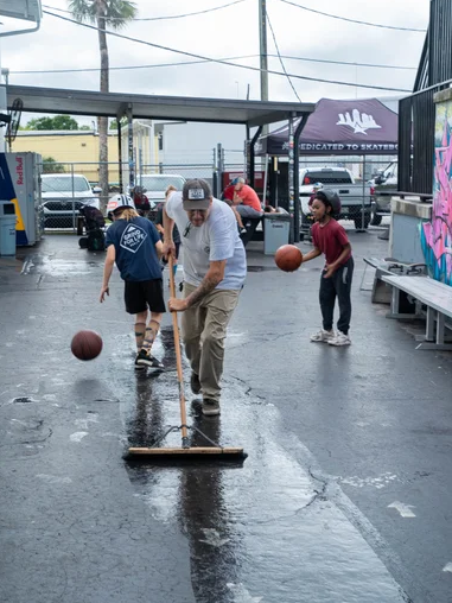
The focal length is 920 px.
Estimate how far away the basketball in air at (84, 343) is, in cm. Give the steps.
Opposite edges: (70, 345), (103, 345)
Actual size ≈ 31.8 cm
Size in the image = 103 - 70 = 33 px
Depth = focal length · actual size / size in the image = 920 · 31.8 / 33 = 886.5 cm
